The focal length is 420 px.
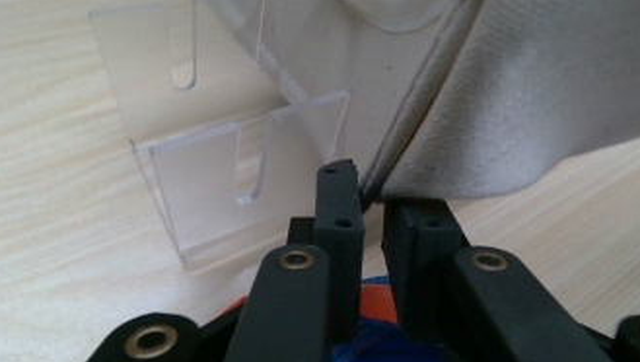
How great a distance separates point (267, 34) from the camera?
185 mm

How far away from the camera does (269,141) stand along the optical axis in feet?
0.447

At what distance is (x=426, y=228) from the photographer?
0.084 metres

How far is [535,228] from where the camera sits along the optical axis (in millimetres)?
203

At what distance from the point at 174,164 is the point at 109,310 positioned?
0.070m

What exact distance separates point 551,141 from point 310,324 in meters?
0.062

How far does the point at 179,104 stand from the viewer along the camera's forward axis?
0.192 meters

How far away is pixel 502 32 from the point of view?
0.065m

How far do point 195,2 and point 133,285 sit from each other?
0.108 m

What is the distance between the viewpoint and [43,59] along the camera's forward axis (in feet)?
0.744

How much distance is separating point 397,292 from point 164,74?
134mm

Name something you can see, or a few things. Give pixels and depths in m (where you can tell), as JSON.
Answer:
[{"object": "white cap", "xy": [561, 82], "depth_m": 0.072}, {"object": "clear plastic stand", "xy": [213, 181]}]

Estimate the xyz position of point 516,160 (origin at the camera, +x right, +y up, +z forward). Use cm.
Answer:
(4.2, 0.4, 8.7)

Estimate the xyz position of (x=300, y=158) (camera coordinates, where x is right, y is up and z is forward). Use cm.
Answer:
(-0.7, 0.8, 15.1)

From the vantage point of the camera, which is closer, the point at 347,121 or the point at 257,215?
the point at 347,121

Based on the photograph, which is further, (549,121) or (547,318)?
(549,121)

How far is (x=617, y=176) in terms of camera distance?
0.769 feet

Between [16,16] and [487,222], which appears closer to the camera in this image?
[487,222]
